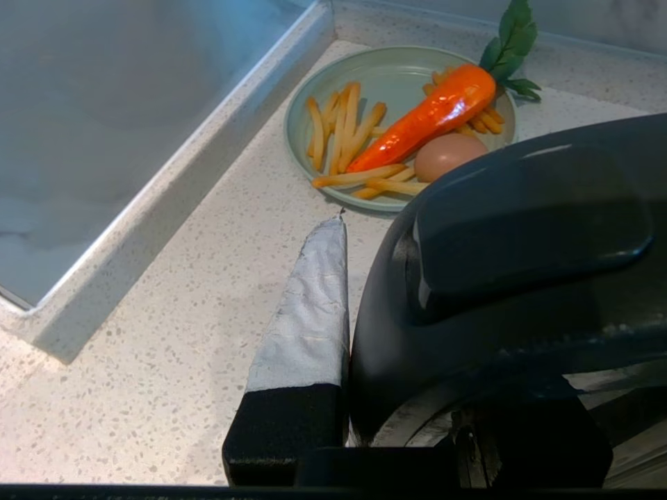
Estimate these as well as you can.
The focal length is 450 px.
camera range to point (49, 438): 30.1 centimeters
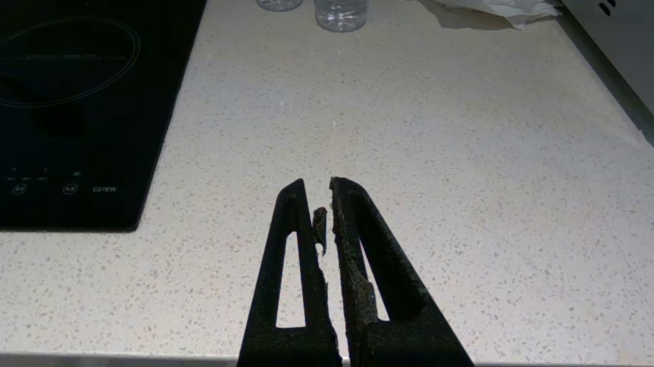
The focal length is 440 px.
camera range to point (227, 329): 29.1 centimeters
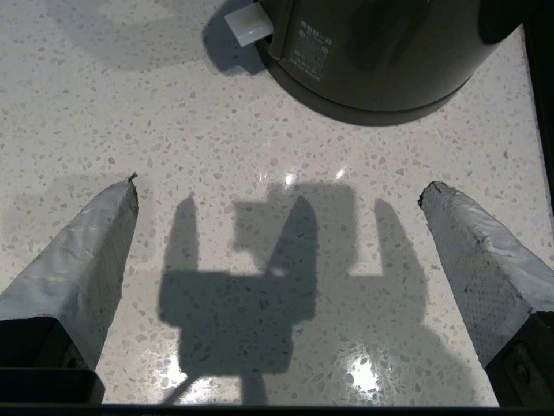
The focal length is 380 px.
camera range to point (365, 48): 17.3 centimeters
